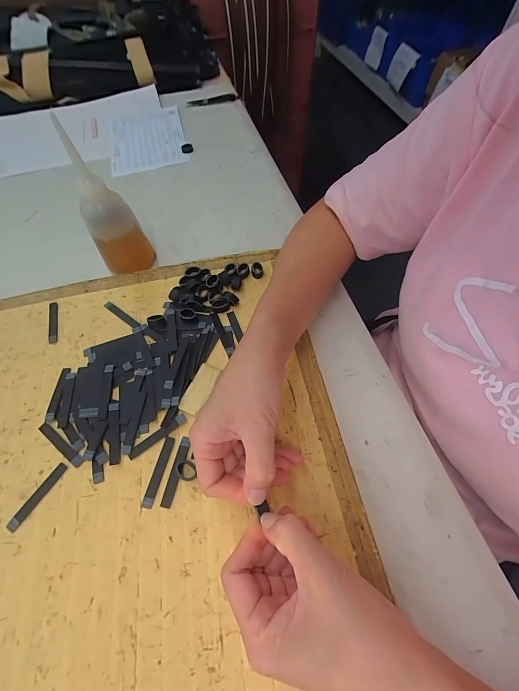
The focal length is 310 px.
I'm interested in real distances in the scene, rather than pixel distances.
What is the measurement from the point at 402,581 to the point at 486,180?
0.31 metres

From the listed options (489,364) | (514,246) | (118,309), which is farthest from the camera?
(118,309)

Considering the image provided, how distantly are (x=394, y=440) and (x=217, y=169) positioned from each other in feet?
1.68

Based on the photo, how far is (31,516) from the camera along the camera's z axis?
0.27 metres

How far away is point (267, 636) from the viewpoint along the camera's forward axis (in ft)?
0.56

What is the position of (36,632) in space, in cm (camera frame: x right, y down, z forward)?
(-16.5, 21.2, 22.8)

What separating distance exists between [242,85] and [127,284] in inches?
45.93

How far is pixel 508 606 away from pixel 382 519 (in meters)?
0.10

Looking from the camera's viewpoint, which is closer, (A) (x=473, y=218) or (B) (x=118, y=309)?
(A) (x=473, y=218)

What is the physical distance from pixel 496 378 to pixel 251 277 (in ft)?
0.88

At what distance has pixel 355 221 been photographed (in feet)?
1.04

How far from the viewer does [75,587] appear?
241 millimetres

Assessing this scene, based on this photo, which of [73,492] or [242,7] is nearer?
[73,492]

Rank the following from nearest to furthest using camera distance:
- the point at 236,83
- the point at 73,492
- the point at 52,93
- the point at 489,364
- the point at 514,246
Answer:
the point at 514,246 → the point at 489,364 → the point at 73,492 → the point at 52,93 → the point at 236,83

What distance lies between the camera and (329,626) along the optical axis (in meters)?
0.16

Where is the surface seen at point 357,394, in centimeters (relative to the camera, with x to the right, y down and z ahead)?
(10.2, 5.1, 32.1)

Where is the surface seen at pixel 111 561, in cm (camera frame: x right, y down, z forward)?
(-11.9, 17.3, 24.7)

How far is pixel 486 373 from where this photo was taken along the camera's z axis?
0.814ft

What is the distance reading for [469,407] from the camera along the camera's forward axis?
0.26m

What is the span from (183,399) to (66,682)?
0.21m

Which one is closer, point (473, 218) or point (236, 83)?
point (473, 218)

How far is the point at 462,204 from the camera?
0.24 meters

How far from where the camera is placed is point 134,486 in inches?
10.86
